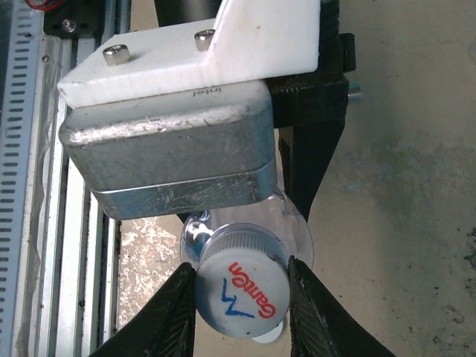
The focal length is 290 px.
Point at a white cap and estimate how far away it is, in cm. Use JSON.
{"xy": [242, 284], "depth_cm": 8.9}
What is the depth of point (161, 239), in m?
0.321
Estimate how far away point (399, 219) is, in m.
0.309
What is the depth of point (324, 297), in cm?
6.7
